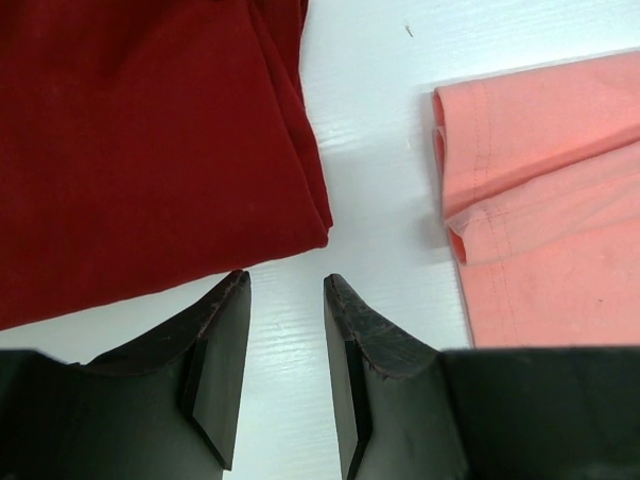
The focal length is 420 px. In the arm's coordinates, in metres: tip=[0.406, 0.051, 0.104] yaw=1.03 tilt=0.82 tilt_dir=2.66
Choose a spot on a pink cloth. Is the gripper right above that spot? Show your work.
Pink cloth: pixel (537, 146)
Where the gripper would land: (300, 257)
Error right in the image ≈ 0.123 m
Error up in the image ≈ 0.057 m
Image right, in the arm's axes = (cos(yaw), sin(yaw)) = (cos(1.03), sin(1.03)) = (0.515, 0.857)
Image up, in the arm's axes = (-sin(yaw), cos(yaw)) = (-0.857, 0.515)
Move = error right × image right + error up × image up = 0.123 × (0.515, 0.857) + 0.057 × (-0.857, 0.515) = (0.014, 0.135) m
New position = tip + move = (0.406, 0.051) + (0.014, 0.135) = (0.420, 0.186) m
Length of the move = √(0.014² + 0.135²) = 0.136 m
Lined up (within 0.02 m)? 0.136 ≥ 0.02, so no
